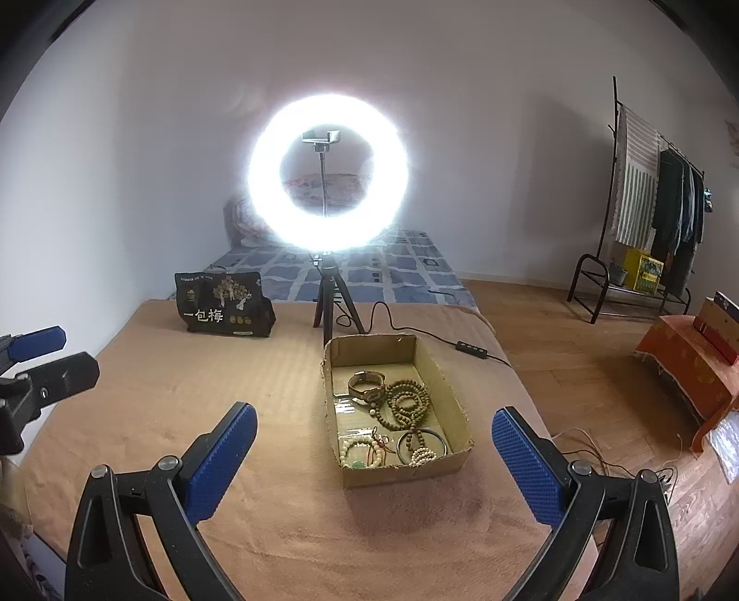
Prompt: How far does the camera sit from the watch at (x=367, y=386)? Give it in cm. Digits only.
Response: 46.6

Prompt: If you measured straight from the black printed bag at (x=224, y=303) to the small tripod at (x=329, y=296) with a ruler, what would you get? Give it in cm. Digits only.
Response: 24.4

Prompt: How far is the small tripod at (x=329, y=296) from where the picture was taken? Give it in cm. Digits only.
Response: 52.9

